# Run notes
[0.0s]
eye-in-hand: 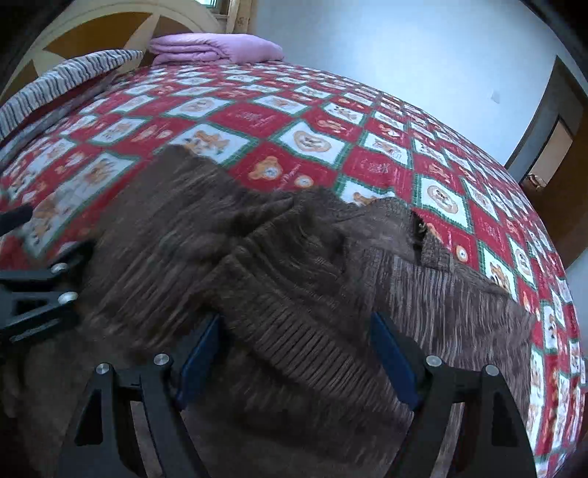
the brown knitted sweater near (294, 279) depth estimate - 0.127 m.
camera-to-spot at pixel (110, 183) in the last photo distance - 0.151 m.
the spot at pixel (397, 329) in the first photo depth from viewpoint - 0.090 m.
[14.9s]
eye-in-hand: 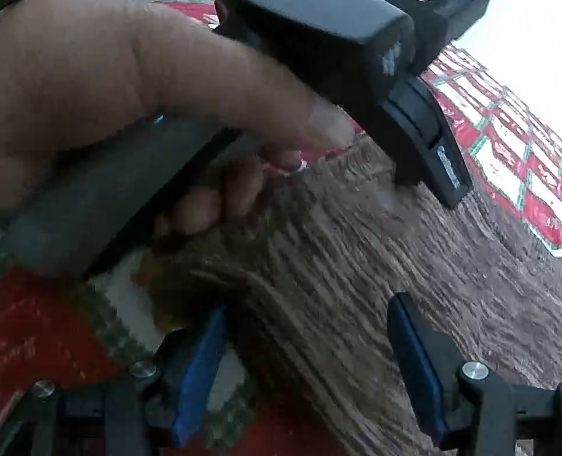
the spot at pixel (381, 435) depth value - 0.106 m.
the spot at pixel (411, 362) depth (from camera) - 0.088 m.
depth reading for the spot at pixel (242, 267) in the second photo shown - 0.125 m.
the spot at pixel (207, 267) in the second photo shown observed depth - 0.117 m.
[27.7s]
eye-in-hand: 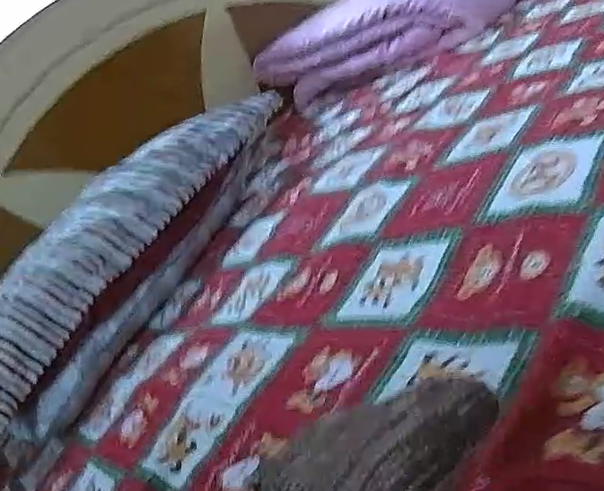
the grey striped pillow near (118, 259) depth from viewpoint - 0.640 m.
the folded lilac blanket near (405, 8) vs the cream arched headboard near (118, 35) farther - The cream arched headboard.
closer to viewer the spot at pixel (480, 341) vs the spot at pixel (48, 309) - The spot at pixel (480, 341).
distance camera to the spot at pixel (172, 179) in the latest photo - 0.704 m.
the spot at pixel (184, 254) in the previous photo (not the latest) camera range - 0.120 m.
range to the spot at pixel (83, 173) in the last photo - 0.996 m.
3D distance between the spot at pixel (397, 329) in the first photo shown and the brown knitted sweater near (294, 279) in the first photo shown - 0.062 m.
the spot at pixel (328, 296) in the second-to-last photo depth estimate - 0.133 m.
